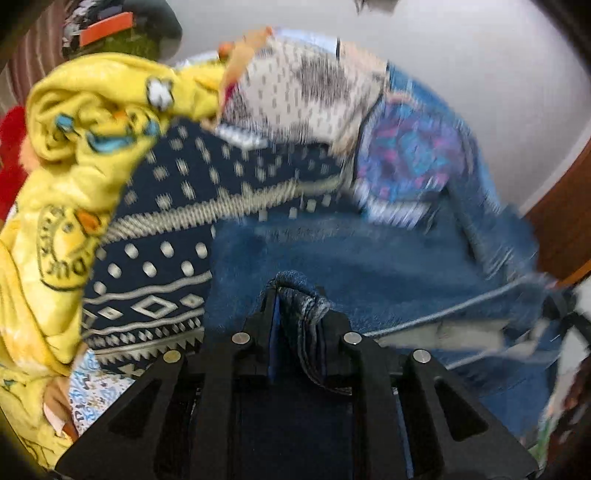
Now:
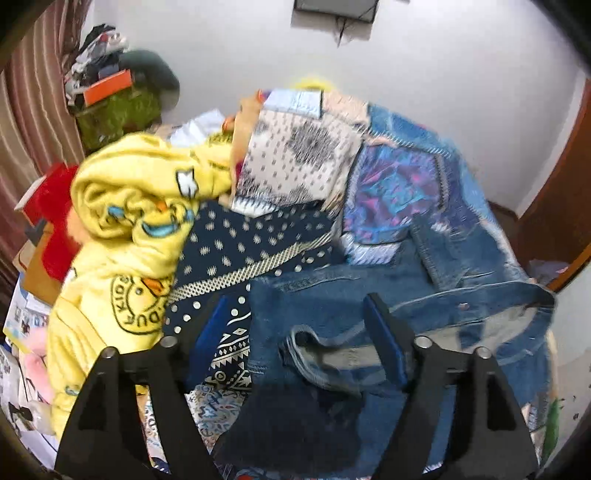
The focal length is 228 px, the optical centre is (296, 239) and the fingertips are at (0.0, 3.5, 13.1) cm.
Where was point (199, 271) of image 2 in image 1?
[146, 201]
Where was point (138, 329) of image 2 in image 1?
[58, 283]
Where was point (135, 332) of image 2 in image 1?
[55, 287]
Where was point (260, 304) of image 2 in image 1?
[229, 256]
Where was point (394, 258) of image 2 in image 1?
[423, 221]
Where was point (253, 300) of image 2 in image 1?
[218, 249]
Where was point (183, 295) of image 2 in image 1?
[117, 235]
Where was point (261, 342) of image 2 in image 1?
[224, 324]
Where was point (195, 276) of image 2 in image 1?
[139, 207]
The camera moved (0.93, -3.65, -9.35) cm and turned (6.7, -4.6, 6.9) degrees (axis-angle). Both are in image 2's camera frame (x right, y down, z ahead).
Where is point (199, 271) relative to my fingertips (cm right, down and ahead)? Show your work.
Same point in image 1: (146, 201)
Lens distortion: too large to triangulate
Estimated depth ≈ 24.9 cm
Right of the camera ≈ -11.4 cm
Down from the camera ≈ 3.8 cm
Offset = (right, down, depth) − fingertips = (-11.4, 3.8, 24.9) − (0.0, 3.5, 13.1) = (-11.4, 0.3, 11.8) cm
Would the fingertips close on that exact spot? no
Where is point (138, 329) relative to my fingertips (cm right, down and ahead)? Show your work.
Same point in image 1: (58, 283)
Lens distortion: too large to triangulate
Estimated depth ≈ 20.5 cm
Right of the camera ≈ -18.6 cm
Down from the camera ≈ 10.7 cm
Offset = (right, down, depth) − fingertips = (-18.6, 10.7, 20.5) − (0.0, 3.5, 13.1) = (-18.6, 7.2, 7.4) cm
Would the fingertips close on that exact spot? no
